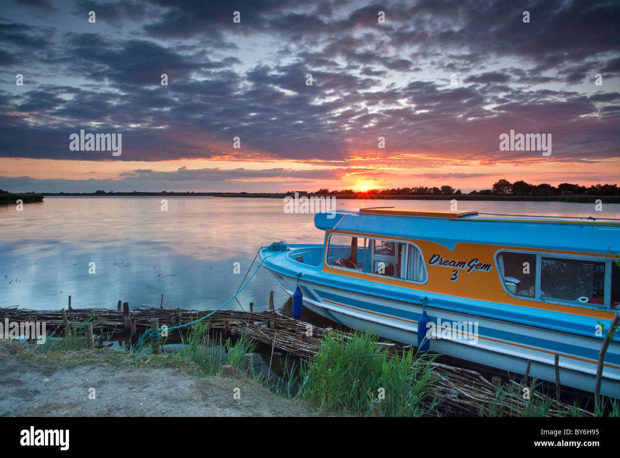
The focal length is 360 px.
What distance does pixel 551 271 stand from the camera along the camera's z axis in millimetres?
6547

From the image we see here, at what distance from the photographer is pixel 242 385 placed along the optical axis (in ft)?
17.9

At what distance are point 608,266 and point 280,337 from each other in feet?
21.5

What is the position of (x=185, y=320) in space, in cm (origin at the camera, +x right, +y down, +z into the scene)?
(-345, 254, 997)

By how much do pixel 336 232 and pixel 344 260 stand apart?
30.9 inches

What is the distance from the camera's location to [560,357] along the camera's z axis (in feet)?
20.4

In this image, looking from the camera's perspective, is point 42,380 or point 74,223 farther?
point 74,223

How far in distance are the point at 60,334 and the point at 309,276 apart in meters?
6.53

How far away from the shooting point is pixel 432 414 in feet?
17.6

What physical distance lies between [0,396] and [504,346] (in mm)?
8055

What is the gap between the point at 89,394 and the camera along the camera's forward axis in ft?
16.1

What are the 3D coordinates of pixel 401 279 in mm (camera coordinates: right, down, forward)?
(2081, 1151, 8191)

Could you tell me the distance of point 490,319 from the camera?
6.75m

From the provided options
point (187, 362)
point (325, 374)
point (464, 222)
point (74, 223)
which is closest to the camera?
point (325, 374)

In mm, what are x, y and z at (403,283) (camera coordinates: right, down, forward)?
(2096, 1217, 8121)

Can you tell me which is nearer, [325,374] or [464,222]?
[325,374]

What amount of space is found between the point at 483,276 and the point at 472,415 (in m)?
2.73

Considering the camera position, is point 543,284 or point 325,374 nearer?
point 325,374

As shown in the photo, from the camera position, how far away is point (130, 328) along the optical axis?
31.5 feet

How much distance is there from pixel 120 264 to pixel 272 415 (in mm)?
18961

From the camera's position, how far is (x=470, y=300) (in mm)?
7145

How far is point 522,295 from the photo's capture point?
679 centimetres

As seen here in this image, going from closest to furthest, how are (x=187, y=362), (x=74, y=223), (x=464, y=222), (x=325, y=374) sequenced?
(x=325, y=374) → (x=187, y=362) → (x=464, y=222) → (x=74, y=223)
